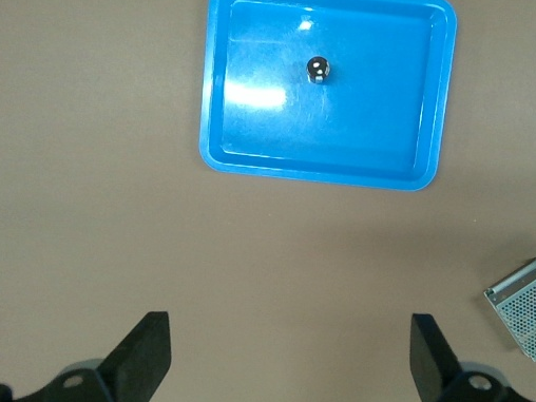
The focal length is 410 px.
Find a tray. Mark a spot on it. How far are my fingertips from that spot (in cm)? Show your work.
Where the fingertips would meet: at (290, 335), depth ~ 16.4 cm
Tray: at (260, 122), depth ~ 59.0 cm
Forward = object depth - fingertip depth = 59.0 - 16.4 = 42.6 cm
Right of the fingertips ~ -7.0 cm
Down from the fingertips ~ -14.5 cm
Total distance = sqrt(forward**2 + right**2 + down**2) = sqrt(42.6**2 + (-7.0)**2 + (-14.5)**2) = 45.5 cm
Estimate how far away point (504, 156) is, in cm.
60.1
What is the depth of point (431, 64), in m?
0.57
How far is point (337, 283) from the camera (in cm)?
62.4
